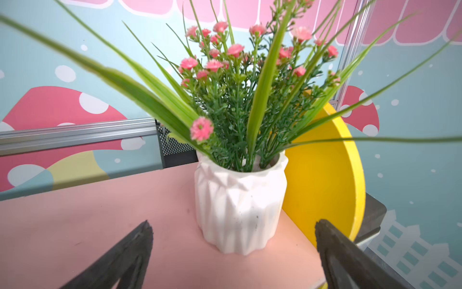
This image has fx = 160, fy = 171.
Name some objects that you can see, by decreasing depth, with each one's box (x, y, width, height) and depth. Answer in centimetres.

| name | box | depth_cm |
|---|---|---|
| yellow curved chair | [282, 117, 84, 129] | 14.6 |
| white ceramic vase | [195, 152, 93, 103] | 12.6 |
| artificial pink flower plant | [213, 21, 15, 12] | 10.3 |
| artificial pink flower plant | [180, 57, 19, 13] | 9.4 |
| artificial pink flower plant | [196, 70, 12, 10] | 9.3 |
| artificial pink flower plant | [291, 26, 21, 16] | 9.0 |
| artificial pink flower plant | [227, 44, 17, 14] | 8.6 |
| artificial pink flower plant | [206, 59, 18, 13] | 8.6 |
| artificial pink flower plant | [190, 117, 24, 25] | 7.1 |

